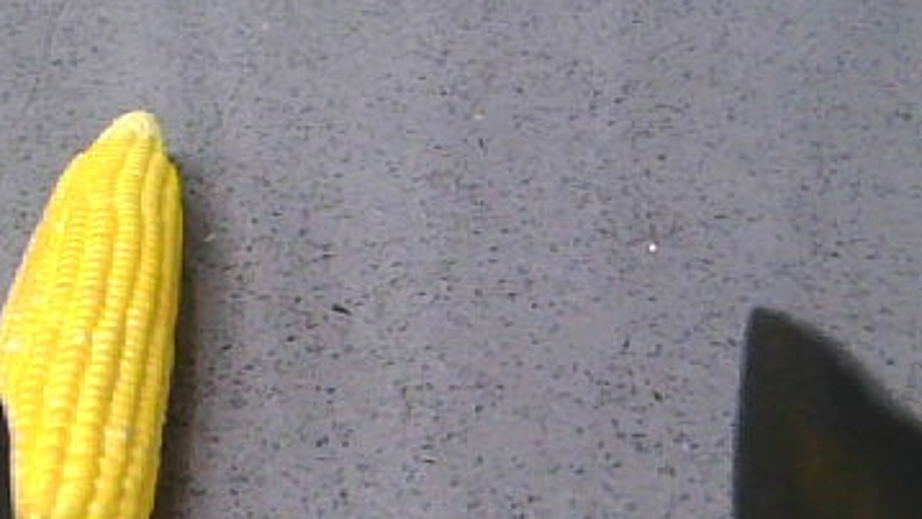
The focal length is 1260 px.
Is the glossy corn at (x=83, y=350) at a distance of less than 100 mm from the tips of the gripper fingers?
No.

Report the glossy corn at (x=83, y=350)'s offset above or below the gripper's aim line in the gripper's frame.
Down: 103 mm.

